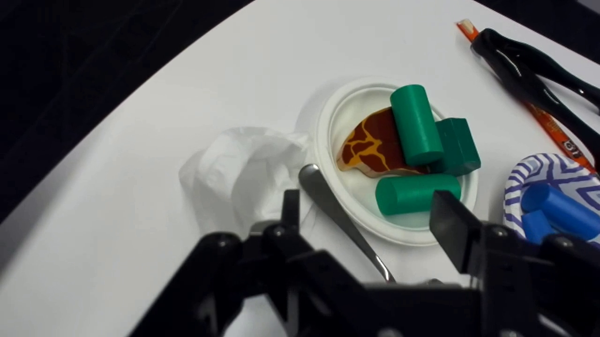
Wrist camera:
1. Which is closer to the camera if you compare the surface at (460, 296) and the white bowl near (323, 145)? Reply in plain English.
Looking at the surface at (460, 296) and the white bowl near (323, 145), the camera sits closer to the surface at (460, 296).
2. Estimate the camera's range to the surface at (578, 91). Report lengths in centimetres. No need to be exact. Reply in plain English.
From the lens, the surface at (578, 91) is about 42 cm away.
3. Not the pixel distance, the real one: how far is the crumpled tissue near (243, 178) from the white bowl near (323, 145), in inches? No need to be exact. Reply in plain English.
Measured in 3D, the distance from the crumpled tissue near (243, 178) to the white bowl near (323, 145) is 4 in.
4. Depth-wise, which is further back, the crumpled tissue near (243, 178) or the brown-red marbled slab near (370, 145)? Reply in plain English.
Ranking the crumpled tissue near (243, 178) and the brown-red marbled slab near (370, 145) by depth, the farther comes out as the brown-red marbled slab.
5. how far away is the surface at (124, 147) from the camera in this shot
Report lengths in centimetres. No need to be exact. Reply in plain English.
The camera sees the surface at (124, 147) at a depth of 22 cm.
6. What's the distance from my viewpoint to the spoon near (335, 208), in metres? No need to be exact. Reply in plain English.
Relative to the camera, the spoon near (335, 208) sits at a depth of 0.25 m.
